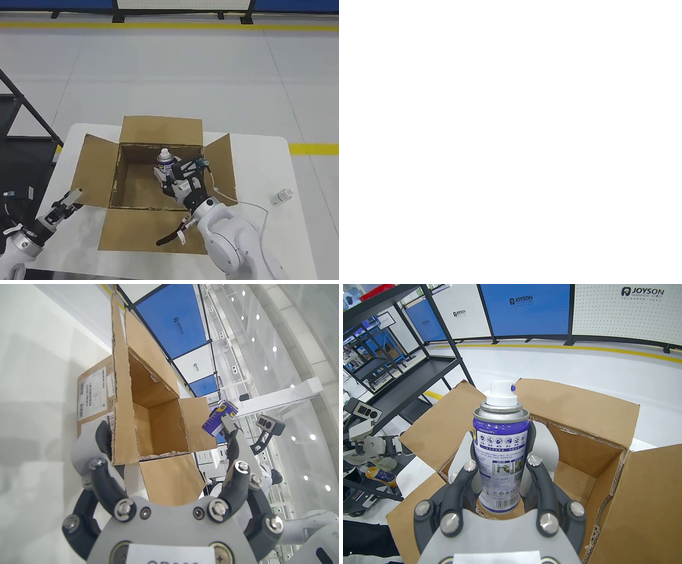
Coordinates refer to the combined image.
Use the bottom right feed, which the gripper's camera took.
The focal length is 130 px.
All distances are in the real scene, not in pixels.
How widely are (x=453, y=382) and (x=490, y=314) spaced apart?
1469 millimetres

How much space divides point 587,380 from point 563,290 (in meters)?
1.223

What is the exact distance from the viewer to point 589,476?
35.8 cm

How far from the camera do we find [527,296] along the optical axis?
1854 mm

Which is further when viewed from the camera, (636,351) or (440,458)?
(636,351)

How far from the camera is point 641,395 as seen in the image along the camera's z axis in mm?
1219

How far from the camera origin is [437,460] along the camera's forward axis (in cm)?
29.4

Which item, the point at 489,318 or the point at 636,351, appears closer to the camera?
the point at 636,351

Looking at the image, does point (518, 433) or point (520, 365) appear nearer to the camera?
point (518, 433)

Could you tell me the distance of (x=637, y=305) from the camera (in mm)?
1338

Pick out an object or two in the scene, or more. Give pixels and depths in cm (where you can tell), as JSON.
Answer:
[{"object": "black metal shelving rack", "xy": [402, 371]}, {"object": "open cardboard box", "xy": [576, 410], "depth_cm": 30.7}, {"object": "spray can", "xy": [498, 451], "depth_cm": 9.8}]

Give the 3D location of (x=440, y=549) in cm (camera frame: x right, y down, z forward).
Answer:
(-3.0, 5.3, 5.1)

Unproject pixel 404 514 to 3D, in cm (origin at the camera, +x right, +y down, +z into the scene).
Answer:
(-19.9, 16.6, 22.4)

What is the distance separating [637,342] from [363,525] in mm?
2839

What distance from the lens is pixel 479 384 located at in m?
1.904

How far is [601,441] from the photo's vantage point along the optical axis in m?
0.258

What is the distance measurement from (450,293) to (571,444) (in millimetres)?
3477

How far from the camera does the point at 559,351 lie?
197.8cm
